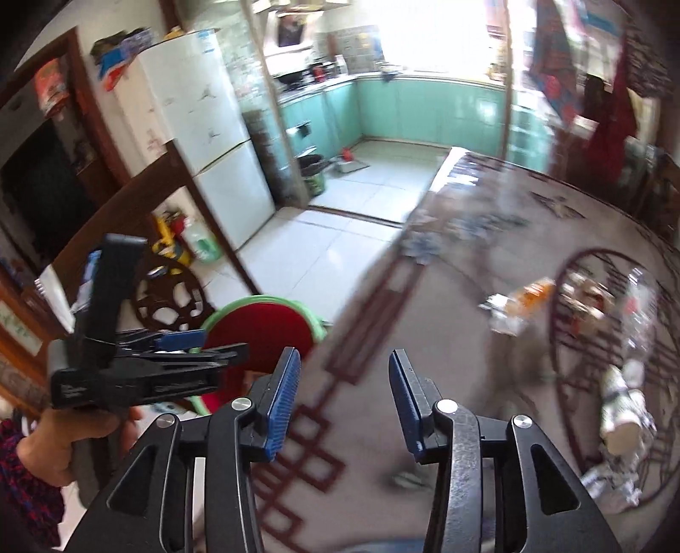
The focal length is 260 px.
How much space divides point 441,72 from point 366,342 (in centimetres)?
275.3

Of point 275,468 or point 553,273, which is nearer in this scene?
point 275,468

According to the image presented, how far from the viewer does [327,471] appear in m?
0.20

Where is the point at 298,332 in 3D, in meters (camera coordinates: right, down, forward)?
(-0.076, 0.081, 0.461)

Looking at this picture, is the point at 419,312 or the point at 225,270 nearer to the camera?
the point at 419,312

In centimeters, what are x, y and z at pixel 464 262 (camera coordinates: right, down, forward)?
(16.5, -3.4, 32.4)

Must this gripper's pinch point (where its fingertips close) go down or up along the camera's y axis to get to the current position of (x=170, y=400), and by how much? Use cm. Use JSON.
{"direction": "down", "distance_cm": 3.2}

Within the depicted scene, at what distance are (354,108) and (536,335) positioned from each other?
270.9 centimetres

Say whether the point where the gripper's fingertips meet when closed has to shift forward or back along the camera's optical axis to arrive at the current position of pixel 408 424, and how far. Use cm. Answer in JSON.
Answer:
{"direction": "back", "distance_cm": 4.8}

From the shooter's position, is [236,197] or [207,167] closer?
[207,167]

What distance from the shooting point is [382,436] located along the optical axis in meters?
0.21

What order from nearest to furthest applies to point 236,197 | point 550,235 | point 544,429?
point 544,429, point 550,235, point 236,197

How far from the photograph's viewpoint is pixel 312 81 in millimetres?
1846

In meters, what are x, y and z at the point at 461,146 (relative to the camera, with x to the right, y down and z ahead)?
(1.173, -1.376, 2.097)

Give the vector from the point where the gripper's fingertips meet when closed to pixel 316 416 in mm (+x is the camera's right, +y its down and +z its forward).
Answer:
(-25, 90, 105)

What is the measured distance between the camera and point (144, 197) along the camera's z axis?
1.209ft

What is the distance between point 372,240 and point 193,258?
128.5cm

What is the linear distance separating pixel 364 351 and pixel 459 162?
48.0 centimetres

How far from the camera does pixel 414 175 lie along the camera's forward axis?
6.305 ft

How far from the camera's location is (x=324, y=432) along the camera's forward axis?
222 millimetres

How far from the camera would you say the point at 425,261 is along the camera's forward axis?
0.34 metres

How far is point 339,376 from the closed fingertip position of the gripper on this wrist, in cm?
13.9

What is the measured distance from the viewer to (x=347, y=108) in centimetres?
211.1

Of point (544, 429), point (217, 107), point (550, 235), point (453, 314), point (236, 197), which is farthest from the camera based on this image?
point (236, 197)

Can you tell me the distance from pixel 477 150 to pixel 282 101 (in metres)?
1.82

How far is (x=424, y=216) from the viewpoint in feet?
1.29

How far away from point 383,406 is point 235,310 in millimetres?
326
